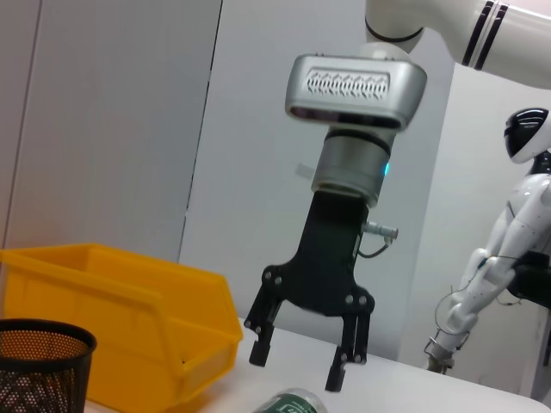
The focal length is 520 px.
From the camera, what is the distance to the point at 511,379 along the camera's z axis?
2125mm

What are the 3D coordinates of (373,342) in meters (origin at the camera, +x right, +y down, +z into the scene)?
(0.165, 0.212, 0.836)

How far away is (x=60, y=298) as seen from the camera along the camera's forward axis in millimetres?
495

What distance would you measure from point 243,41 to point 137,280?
1.545 feet

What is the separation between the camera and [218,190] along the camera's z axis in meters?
0.901

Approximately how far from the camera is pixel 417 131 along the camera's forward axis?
821mm

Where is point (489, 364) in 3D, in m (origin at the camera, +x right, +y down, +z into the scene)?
(0.920, 0.653, 2.215)

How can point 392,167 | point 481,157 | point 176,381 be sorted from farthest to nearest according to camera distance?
point 481,157, point 392,167, point 176,381

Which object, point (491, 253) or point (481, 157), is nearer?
point (491, 253)

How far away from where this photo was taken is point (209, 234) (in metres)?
0.906

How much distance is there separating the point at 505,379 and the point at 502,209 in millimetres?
716

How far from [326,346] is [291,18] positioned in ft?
1.739

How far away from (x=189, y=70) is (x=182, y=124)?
0.281ft

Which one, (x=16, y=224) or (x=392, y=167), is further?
(x=392, y=167)

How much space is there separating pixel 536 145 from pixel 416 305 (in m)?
0.892

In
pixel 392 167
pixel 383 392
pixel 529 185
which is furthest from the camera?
pixel 529 185

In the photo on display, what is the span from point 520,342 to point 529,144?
2.604 feet

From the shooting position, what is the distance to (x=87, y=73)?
611 millimetres

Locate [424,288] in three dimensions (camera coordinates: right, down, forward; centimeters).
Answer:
(70.3, 36.4, 239.6)

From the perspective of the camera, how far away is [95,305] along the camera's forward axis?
48.2 centimetres

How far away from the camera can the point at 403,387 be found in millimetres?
682

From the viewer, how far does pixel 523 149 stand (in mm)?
1896

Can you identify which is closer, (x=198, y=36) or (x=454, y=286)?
(x=198, y=36)
